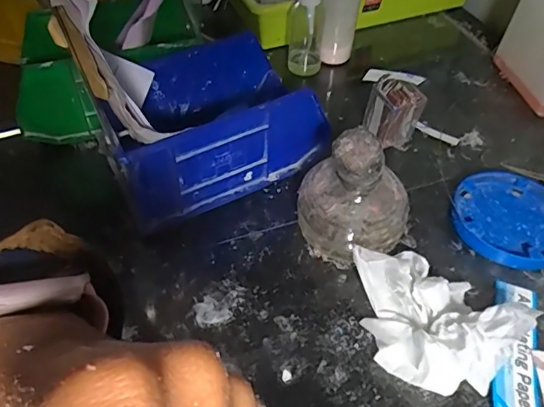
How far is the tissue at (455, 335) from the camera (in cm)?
30.8
